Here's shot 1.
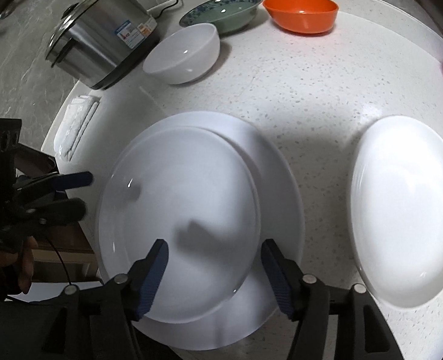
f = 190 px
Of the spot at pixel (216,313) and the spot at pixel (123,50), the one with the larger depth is the spot at pixel (123,50).
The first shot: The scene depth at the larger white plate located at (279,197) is 0.12 metres.
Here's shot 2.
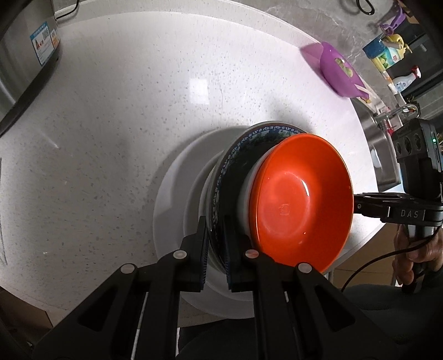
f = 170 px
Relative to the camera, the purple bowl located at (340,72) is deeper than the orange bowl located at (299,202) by 0.18 metres.
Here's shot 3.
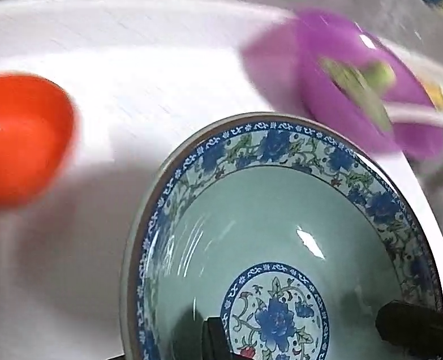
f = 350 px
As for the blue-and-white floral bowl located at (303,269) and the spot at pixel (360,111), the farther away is the spot at pixel (360,111).
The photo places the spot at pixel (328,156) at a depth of 0.16 metres.
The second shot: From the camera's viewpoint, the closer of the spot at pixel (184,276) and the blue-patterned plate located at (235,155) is the spot at pixel (184,276).
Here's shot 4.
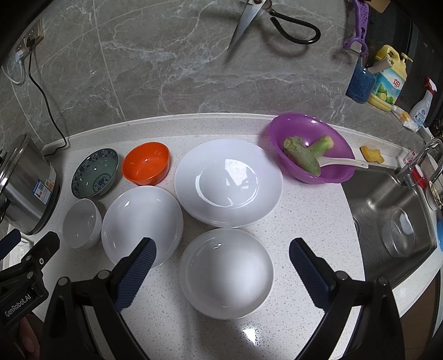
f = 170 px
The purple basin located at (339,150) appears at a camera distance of 0.34 metres.
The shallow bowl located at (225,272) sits 0.26 metres from the camera.
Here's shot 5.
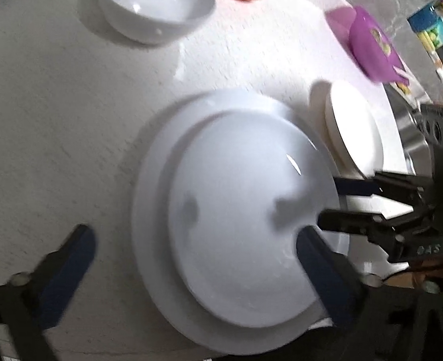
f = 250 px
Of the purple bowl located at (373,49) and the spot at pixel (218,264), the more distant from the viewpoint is the purple bowl located at (373,49).
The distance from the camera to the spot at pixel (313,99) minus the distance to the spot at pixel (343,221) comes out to 0.12 metres.
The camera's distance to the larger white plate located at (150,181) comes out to 0.16 metres.
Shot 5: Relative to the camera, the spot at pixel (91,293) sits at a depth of 0.13 metres.
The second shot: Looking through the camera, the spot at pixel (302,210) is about 0.15 metres away.
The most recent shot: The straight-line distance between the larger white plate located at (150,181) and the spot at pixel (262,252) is 0.11 metres.
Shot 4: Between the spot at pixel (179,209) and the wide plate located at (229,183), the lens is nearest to the spot at pixel (179,209).
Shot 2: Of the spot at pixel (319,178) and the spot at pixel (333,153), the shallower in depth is the spot at pixel (333,153).
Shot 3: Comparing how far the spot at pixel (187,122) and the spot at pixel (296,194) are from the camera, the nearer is the spot at pixel (296,194).
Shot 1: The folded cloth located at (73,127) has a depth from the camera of 0.32 metres.
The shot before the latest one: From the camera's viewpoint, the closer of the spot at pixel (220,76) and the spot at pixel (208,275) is the spot at pixel (208,275).
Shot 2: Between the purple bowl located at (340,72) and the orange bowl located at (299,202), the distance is 0.47 metres.
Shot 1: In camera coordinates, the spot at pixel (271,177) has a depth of 0.13 metres.
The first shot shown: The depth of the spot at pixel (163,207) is 0.16 metres.
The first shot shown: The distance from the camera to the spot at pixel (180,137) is 0.16 metres.
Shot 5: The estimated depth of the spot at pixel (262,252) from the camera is 0.20 metres.
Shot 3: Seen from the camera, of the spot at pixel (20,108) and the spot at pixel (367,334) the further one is the spot at pixel (20,108).
